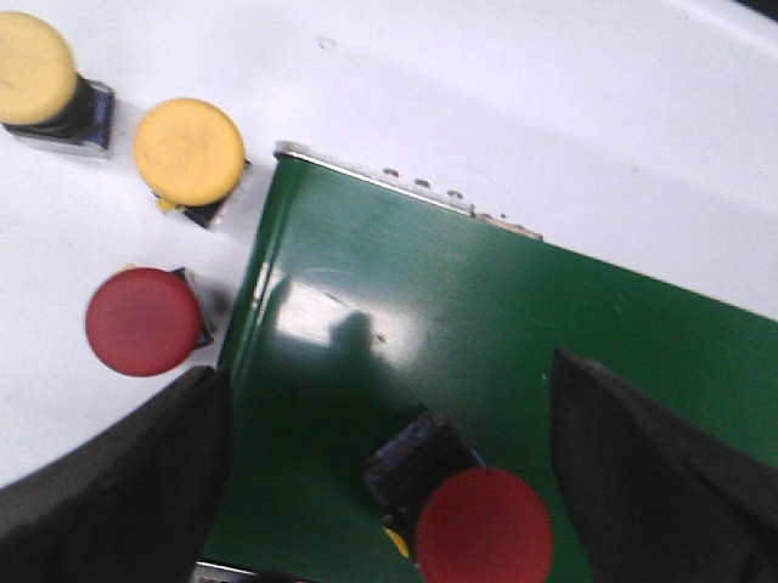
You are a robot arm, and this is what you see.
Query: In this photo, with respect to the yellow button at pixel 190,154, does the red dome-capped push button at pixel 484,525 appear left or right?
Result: right
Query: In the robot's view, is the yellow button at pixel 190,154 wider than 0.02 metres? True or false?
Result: True.
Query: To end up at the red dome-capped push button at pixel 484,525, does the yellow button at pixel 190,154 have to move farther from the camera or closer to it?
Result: closer
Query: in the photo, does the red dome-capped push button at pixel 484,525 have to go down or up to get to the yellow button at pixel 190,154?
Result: up
